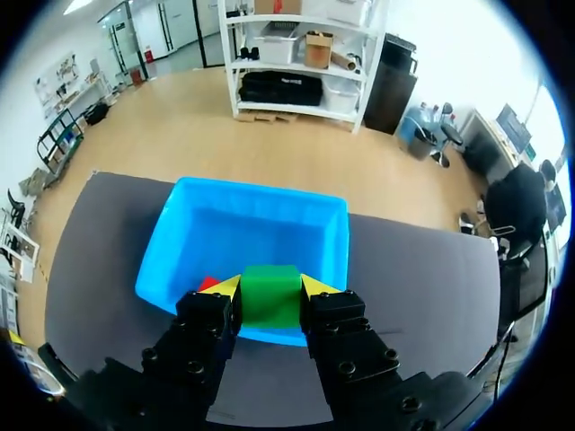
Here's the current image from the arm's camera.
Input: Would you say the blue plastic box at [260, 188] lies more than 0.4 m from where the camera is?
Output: no
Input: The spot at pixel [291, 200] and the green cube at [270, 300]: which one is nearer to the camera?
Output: the green cube at [270, 300]
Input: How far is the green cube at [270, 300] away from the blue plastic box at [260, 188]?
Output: 0.15 m
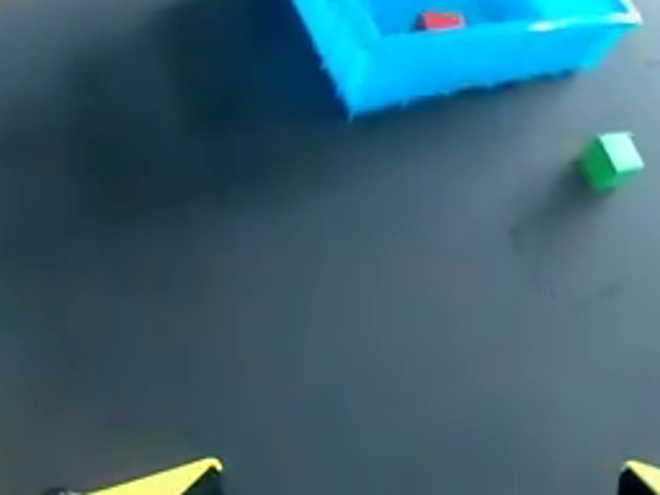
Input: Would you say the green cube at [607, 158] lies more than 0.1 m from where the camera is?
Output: yes
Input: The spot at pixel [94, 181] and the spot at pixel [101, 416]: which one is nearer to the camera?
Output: the spot at pixel [101, 416]
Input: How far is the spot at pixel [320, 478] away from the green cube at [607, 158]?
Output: 0.27 m
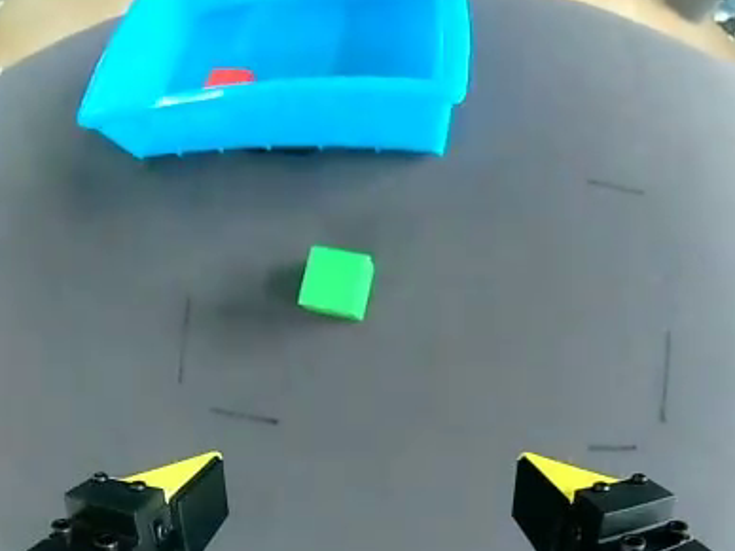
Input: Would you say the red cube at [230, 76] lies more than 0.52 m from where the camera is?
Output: no
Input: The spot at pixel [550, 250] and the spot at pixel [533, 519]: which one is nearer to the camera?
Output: the spot at pixel [533, 519]
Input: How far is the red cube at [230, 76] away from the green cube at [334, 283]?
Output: 0.15 m
